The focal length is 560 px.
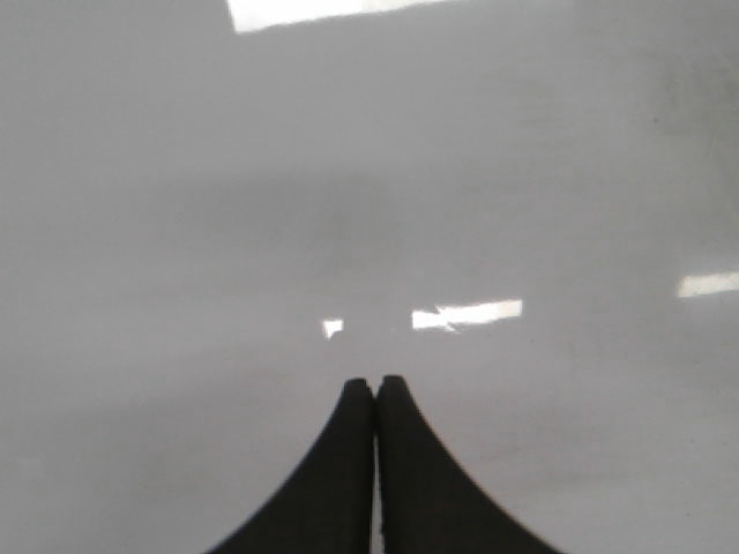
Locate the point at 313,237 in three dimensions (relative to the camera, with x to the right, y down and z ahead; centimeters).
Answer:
(-2.2, -1.0, 20.2)

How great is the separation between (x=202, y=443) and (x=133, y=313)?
0.053 metres

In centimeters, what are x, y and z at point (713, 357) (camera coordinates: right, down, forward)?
(12.0, 3.3, 20.1)

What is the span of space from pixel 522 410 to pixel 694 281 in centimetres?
7.6

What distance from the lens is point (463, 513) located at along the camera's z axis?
6.8 centimetres

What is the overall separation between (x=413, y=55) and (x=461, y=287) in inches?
3.31

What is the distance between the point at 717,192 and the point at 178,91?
0.635 feet

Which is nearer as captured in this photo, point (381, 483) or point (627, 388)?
point (381, 483)

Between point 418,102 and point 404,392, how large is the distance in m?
0.127

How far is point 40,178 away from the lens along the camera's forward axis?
20.2 cm

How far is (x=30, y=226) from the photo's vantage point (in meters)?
0.203

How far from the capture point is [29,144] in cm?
20.2

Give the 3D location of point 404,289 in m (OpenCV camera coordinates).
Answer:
(0.011, 0.009, 0.203)

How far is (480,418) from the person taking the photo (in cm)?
20.3

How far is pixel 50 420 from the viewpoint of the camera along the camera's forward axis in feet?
0.668

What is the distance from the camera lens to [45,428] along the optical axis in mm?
204

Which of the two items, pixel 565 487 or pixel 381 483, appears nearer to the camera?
pixel 381 483

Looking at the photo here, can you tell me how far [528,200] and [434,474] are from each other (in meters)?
0.143

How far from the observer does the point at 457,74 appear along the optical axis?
201 millimetres

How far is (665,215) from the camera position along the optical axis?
0.202m
